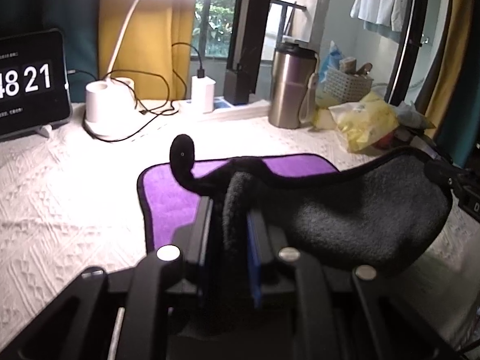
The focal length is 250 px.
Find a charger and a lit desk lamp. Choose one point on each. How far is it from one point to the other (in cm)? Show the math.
Charger: pixel (203, 92), depth ≈ 44.2 cm
Lit desk lamp: pixel (105, 109), depth ≈ 39.3 cm
Offset in the image plane ≈ 16.9 cm
Depth offset = 44.2 - 39.3 = 4.9 cm
Distance = sqrt(offset in the image plane^2 + depth offset^2) = sqrt(16.9^2 + 4.9^2) = 17.6 cm
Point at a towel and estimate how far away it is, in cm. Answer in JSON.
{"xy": [350, 219], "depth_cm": 17.0}
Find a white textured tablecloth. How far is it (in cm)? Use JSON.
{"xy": [23, 207], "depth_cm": 21.8}
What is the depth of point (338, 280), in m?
0.067
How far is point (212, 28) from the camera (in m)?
2.229
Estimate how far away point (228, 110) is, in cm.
48.8
